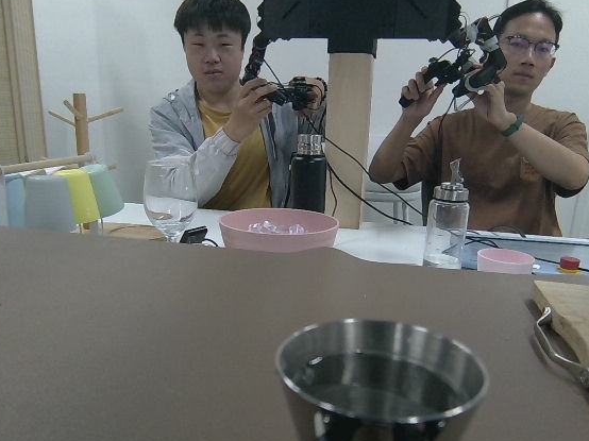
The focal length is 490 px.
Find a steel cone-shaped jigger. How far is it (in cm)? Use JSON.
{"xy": [383, 393], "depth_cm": 13.0}
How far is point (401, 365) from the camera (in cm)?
13.1
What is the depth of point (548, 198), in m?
1.369
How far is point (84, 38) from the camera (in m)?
2.508
